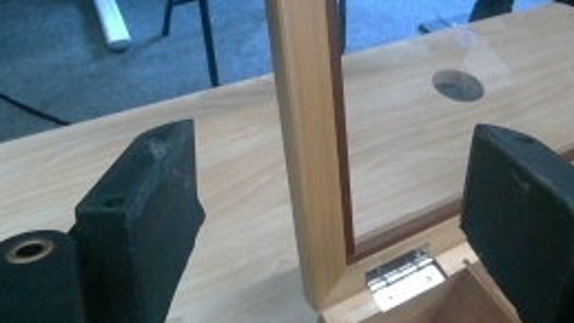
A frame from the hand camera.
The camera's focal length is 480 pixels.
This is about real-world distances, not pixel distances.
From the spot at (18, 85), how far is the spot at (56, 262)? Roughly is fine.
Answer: ~147 centimeters
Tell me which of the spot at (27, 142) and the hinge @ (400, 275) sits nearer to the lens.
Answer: Going with the hinge @ (400, 275).
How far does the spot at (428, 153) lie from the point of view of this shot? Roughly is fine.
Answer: Looks like 23 centimeters.
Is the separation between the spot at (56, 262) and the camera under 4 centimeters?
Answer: no
